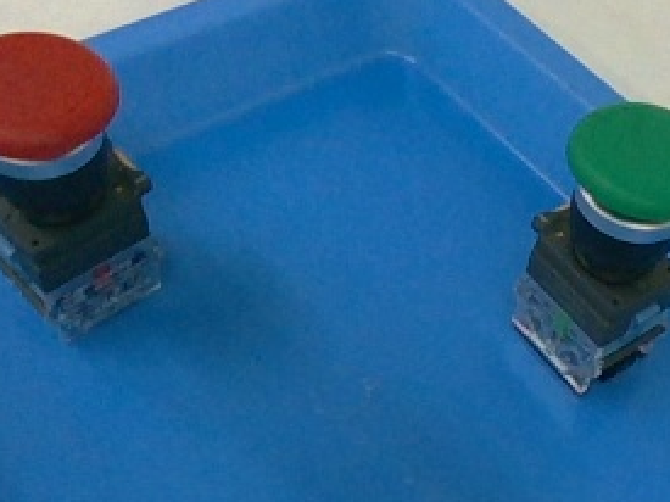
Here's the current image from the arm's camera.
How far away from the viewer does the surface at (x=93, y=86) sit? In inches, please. I'd estimate 9.4 in.
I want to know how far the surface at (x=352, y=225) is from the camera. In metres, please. That's 0.315 m.
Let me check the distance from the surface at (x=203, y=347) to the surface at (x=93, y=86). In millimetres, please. That's roughly 79 mm.
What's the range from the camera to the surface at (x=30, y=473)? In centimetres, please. I'd estimate 25.2 cm.
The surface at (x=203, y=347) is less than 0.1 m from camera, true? Nope.
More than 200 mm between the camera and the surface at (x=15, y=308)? Yep.
